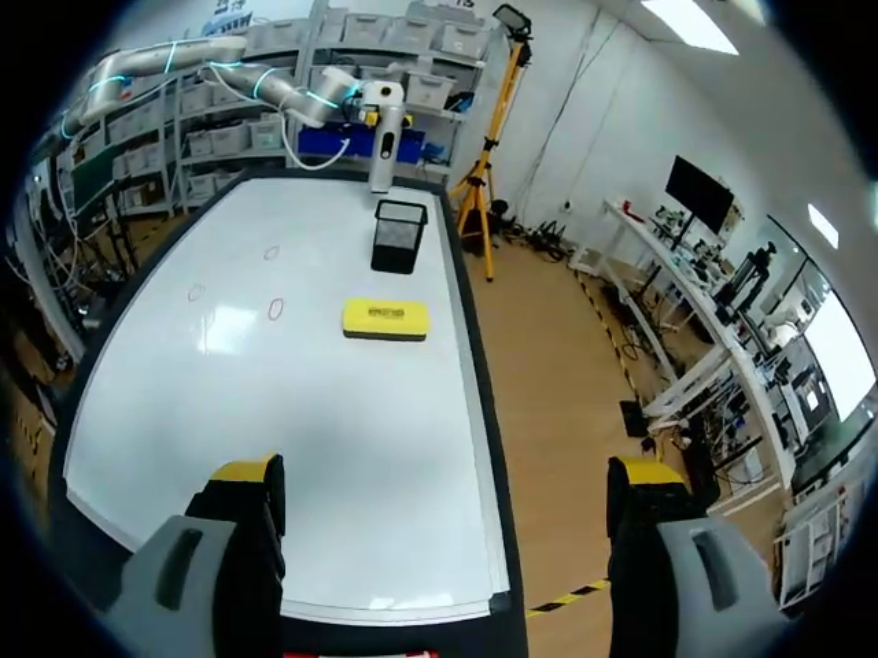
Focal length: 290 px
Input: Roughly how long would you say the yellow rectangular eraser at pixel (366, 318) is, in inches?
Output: approx. 4.2 in
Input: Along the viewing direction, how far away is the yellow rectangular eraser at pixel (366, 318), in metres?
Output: approx. 0.346 m
